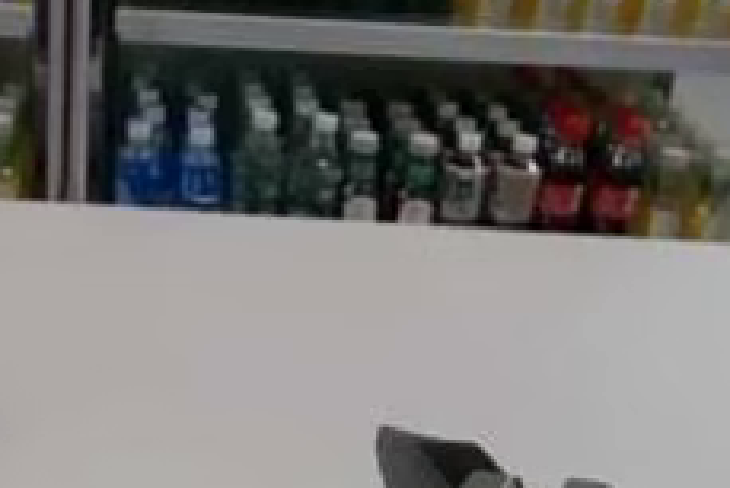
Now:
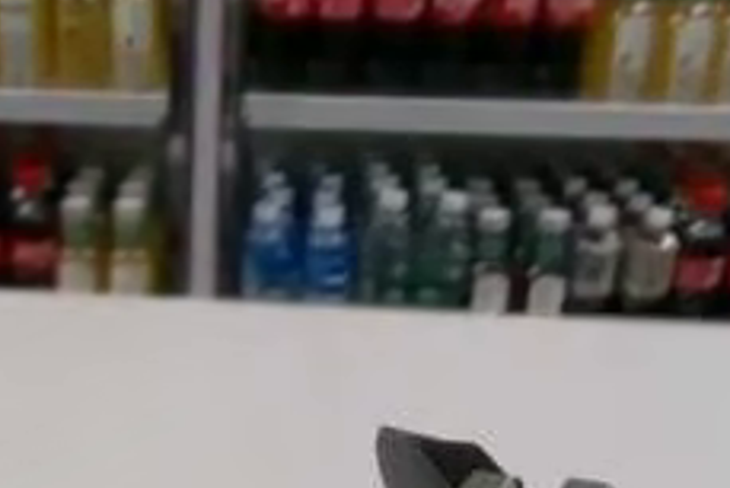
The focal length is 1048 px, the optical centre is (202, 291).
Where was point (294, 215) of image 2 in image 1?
[168, 133]
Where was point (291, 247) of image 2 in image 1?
[164, 166]
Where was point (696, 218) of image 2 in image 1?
[560, 145]
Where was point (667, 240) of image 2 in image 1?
[531, 167]
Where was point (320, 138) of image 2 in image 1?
[193, 55]
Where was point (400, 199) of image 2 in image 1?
[272, 119]
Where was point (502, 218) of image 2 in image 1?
[373, 141]
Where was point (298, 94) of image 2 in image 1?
[170, 9]
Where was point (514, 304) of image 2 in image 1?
[384, 227]
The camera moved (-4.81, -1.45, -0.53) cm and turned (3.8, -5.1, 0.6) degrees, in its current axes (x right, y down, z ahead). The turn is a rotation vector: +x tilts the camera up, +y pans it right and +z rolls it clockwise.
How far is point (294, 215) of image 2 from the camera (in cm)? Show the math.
Match in image 1: (168, 133)
Lens distortion: small
With the camera's turn undone = (168, 133) rotated by (-3.8, 5.1, -0.6) degrees = (260, 203)
Disparity in x = 260 - 294 = -34 px
Pixels from centre = 260 - 202 = 58 px
Depth = (focal length * move right - pixels from centre * move ahead) / disparity = (1048 * (-4.81) - 58 * (-0.53)) / (-34) = (-5040.88 - (-30.74)) / (-34) = -5010.14 / (-34) = 147.4 cm
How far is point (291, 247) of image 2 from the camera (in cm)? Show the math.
Match in image 1: (164, 166)
Lens distortion: small
With the camera's turn undone = (164, 166) rotated by (-3.8, 5.1, -0.6) degrees = (256, 236)
Disparity in x = 256 - 291 = -35 px
Pixels from centre = 256 - 202 = 54 px
Depth = (focal length * move right - pixels from centre * move ahead) / disparity = (1048 * (-4.81) - 54 * (-0.53)) / (-35) = (-5040.88 - (-28.62)) / (-35) = -5012.26 / (-35) = 143.2 cm
